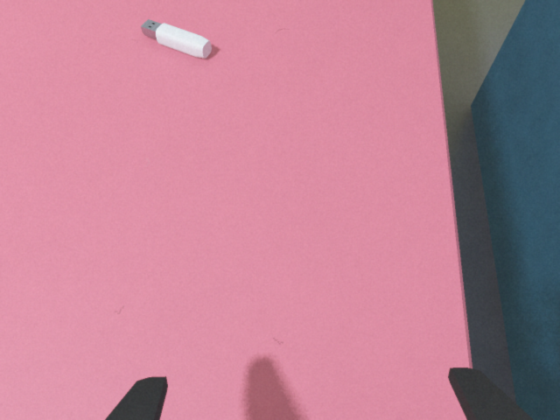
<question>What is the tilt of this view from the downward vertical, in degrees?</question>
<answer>31 deg</answer>
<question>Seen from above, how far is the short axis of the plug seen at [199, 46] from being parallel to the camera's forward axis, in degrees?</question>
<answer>27 deg</answer>
